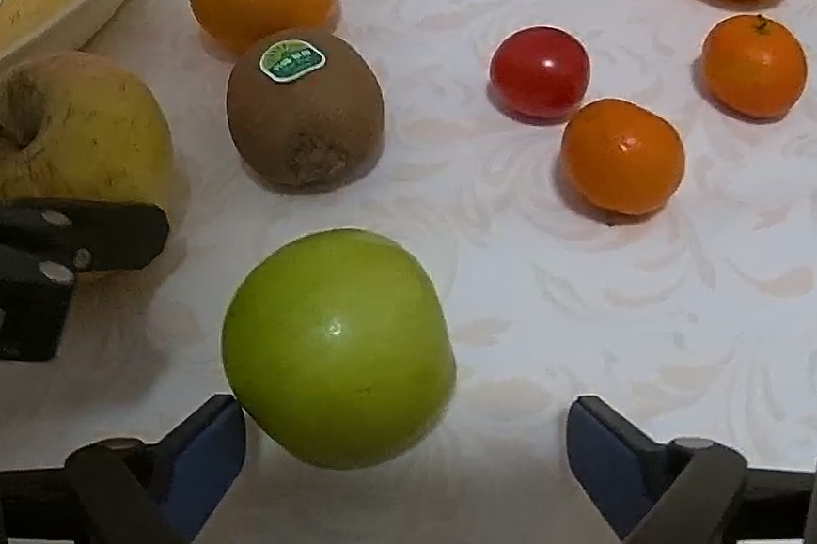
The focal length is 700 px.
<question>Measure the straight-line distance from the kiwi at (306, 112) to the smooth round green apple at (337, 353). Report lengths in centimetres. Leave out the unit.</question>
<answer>8.8</answer>
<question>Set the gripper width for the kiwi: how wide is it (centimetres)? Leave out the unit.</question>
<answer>4.9</answer>
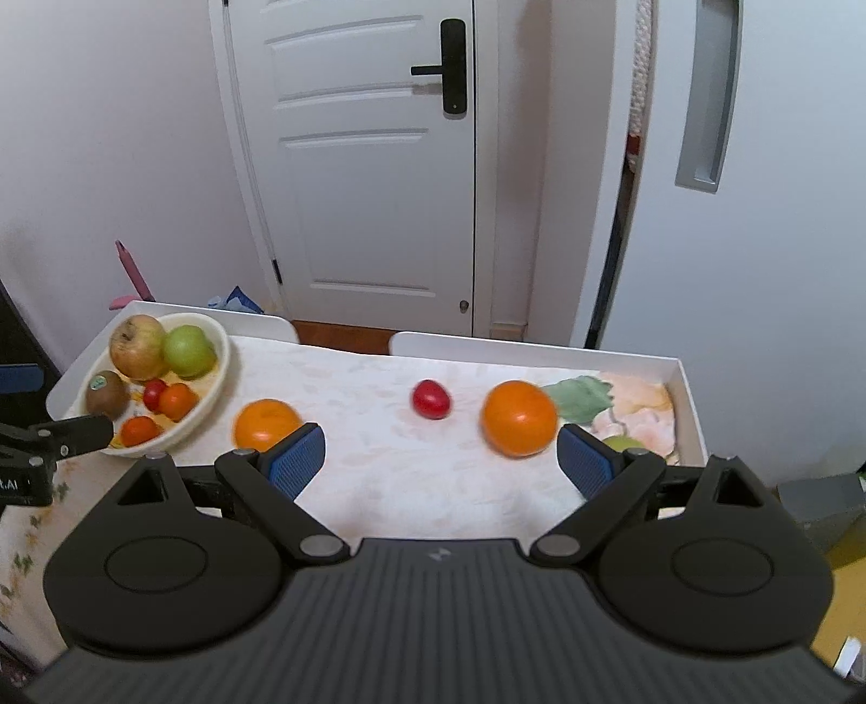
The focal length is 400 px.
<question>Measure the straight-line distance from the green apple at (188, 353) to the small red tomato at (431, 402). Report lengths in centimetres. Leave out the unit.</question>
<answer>24.4</answer>
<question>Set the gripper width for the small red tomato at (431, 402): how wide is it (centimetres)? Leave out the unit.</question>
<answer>3.5</answer>
